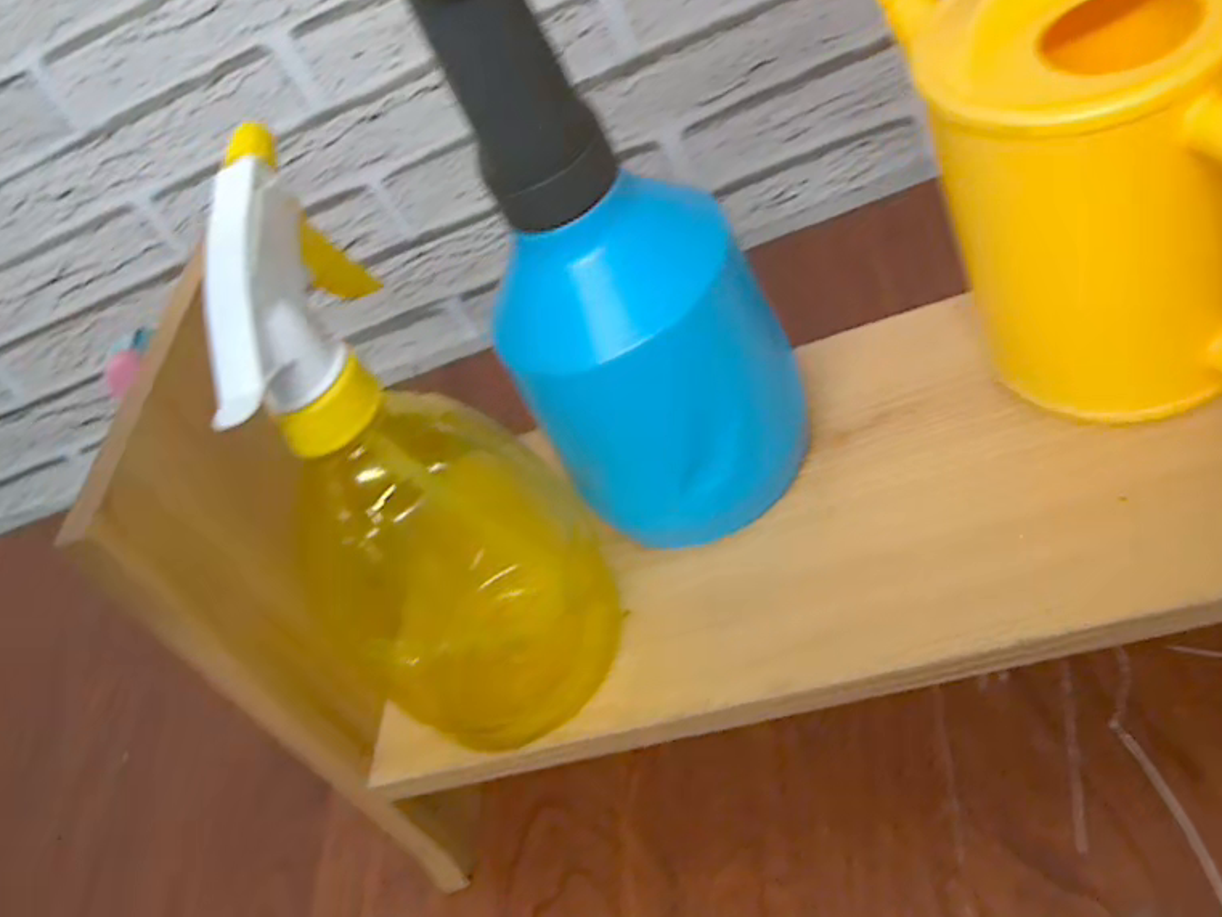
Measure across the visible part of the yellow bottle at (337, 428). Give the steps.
Physical size ≈ 18.3 cm
Edges: (205, 273), (576, 708)
Size in pixels = √((576 - 205)² + (708 - 273)²) = 572 px
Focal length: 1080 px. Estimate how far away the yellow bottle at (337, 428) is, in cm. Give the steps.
Depth = focal length · physical size / size in pixels = 1080 · 18.3 / 572 = 34.6 cm
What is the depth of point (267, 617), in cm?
37.9
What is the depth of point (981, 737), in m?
0.405
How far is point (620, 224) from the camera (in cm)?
34.7
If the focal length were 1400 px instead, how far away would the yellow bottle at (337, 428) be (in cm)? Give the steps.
Depth = focal length · physical size / size in pixels = 1400 · 18.3 / 572 = 44.8 cm
